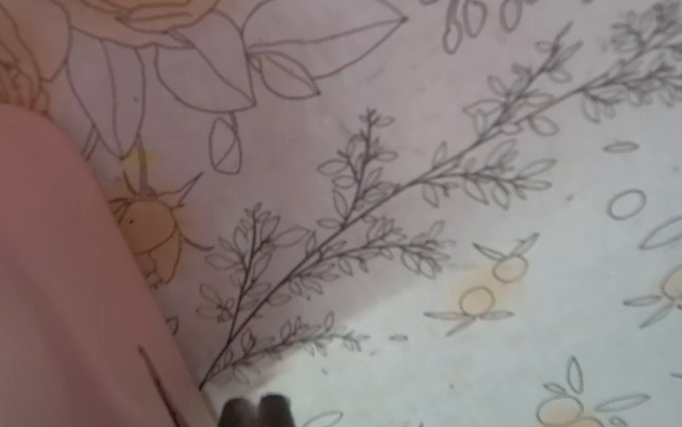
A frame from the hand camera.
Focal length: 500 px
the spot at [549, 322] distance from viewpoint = 0.117 m
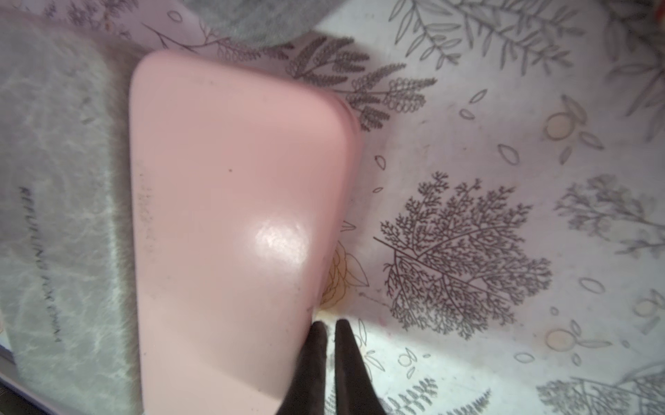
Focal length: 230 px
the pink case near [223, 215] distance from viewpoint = 0.077 m
